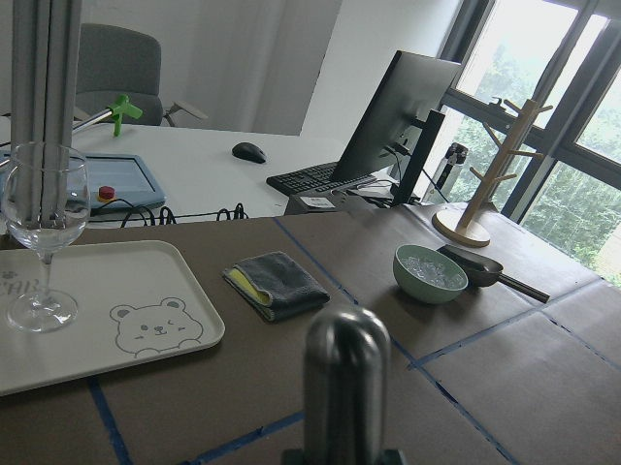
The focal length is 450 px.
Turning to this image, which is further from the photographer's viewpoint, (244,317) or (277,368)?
(244,317)

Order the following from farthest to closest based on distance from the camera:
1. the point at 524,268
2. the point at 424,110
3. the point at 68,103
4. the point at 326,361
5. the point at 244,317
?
1. the point at 424,110
2. the point at 524,268
3. the point at 244,317
4. the point at 68,103
5. the point at 326,361

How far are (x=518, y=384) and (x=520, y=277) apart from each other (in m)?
0.39

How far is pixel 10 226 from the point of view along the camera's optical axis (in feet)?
1.40

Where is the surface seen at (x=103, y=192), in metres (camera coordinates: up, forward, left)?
(0.084, 0.883, 0.406)

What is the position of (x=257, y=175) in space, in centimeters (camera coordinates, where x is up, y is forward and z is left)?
(17.3, 131.3, 15.5)

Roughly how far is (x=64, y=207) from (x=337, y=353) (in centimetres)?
39.8

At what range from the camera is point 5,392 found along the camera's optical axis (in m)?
0.41

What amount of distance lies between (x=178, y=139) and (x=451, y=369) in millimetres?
1043

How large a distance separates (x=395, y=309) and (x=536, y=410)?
24.3 centimetres

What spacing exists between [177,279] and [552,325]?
0.70 metres

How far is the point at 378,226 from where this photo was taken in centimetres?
101.2

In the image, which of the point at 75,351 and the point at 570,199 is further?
the point at 570,199

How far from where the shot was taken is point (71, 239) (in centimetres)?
45.3

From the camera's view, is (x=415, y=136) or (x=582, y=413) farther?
(x=415, y=136)

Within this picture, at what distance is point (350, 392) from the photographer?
4.59 inches

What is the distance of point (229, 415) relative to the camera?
475mm

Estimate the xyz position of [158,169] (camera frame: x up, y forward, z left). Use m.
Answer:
(0.169, 1.149, 0.387)

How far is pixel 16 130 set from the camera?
1.717 feet

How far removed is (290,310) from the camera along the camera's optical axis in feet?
2.11

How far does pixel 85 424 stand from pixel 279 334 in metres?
0.26

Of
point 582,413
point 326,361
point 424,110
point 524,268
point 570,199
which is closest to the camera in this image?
point 326,361

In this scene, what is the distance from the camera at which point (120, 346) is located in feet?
1.65
